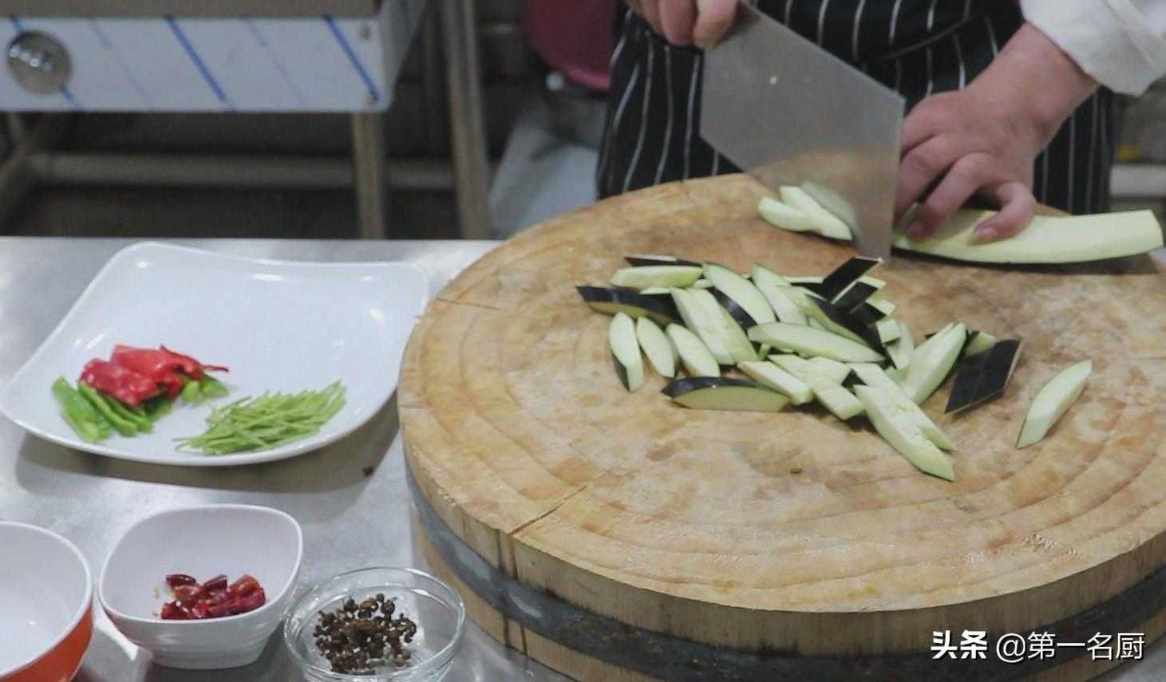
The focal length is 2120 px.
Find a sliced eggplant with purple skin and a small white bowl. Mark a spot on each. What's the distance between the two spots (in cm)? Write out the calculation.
Sliced eggplant with purple skin: pixel (725, 394), depth ≈ 115.1 cm
Small white bowl: pixel (202, 561), depth ≈ 109.8 cm
Gap in the image plane ≈ 28.7 cm
Depth gap = 115.1 − 109.8 = 5.3 cm
Straight-line distance = √(gap in the image plane² + depth gap²) = √(28.7² + 5.3²) = 29.2 cm
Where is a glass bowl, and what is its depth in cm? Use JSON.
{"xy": [409, 603], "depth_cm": 108.2}
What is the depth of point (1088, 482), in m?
1.084
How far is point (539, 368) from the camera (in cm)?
119.0
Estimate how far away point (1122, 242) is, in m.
1.276
